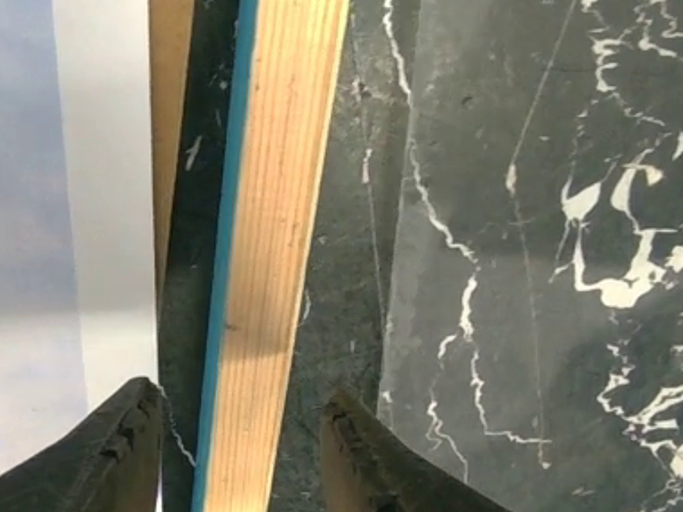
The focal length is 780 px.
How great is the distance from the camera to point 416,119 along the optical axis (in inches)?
6.52

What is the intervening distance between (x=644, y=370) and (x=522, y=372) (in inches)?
1.39

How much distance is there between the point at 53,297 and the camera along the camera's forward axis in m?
0.16

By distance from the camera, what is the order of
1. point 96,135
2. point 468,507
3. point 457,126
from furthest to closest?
1. point 457,126
2. point 96,135
3. point 468,507

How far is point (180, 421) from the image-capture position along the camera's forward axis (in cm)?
18.8

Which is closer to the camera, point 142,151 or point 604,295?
point 142,151

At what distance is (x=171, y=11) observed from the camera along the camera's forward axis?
141 mm

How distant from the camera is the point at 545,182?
18.0 cm

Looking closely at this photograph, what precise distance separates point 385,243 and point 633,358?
0.268 feet

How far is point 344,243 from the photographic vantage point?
6.92 inches

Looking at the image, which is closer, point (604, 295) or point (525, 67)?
point (525, 67)

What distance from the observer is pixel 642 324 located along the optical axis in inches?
8.22

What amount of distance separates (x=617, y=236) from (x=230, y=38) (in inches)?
4.07

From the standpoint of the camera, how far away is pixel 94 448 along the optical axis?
0.332 ft

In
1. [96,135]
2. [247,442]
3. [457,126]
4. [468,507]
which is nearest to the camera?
[468,507]

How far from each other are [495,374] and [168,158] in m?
0.10

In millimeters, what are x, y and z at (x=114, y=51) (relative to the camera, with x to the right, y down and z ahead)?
(-42, -38, 141)

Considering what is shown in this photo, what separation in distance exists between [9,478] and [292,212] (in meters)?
0.09

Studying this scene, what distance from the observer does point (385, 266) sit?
7.14 inches

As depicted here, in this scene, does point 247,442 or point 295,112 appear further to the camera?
point 247,442

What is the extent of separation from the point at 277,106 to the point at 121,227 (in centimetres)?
4.1

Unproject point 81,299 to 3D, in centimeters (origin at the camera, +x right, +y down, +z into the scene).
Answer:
(-5.7, 0.9, 16.4)

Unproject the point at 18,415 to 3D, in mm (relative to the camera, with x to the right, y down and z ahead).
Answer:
(-76, 38, 174)
